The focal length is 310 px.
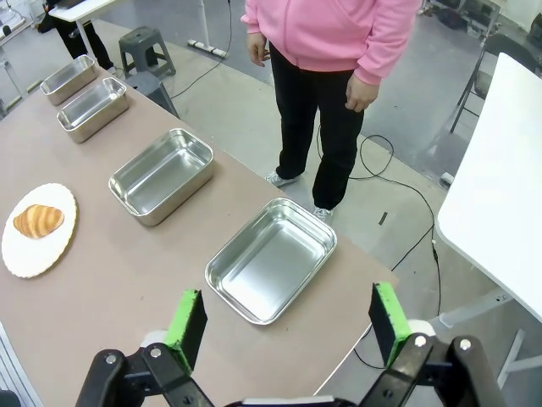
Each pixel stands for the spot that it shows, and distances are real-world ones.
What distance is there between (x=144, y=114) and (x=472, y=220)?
777mm

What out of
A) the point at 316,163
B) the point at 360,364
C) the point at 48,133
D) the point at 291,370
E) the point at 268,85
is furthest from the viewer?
the point at 268,85

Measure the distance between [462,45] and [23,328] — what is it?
12.336 ft

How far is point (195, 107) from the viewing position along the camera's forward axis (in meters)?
2.035

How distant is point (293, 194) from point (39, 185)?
4.030ft

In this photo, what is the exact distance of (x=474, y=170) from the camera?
59.2 centimetres

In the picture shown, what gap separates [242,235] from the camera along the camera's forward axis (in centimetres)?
45.9

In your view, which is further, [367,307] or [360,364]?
[360,364]

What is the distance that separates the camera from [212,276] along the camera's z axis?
0.442 meters

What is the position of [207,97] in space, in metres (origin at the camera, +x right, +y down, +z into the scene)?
(-0.461, -0.811, 2.084)

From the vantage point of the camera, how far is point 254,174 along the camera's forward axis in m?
0.576

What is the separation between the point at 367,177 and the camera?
1.667 metres

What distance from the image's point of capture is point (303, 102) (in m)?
1.122

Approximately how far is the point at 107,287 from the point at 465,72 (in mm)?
3153

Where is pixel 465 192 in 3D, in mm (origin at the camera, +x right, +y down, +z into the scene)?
(415, -38, 561)

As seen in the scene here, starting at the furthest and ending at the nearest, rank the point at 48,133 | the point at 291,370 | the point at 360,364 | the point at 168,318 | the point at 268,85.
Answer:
the point at 268,85
the point at 360,364
the point at 48,133
the point at 168,318
the point at 291,370

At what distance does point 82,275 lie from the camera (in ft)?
1.543

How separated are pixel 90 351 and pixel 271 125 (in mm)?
1727

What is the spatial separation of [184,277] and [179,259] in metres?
0.034

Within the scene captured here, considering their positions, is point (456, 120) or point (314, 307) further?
point (456, 120)

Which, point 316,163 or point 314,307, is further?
point 316,163

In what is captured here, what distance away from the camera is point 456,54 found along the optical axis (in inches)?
93.27

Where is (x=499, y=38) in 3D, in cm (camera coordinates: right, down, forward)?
(154.3, -115.8, 140.6)
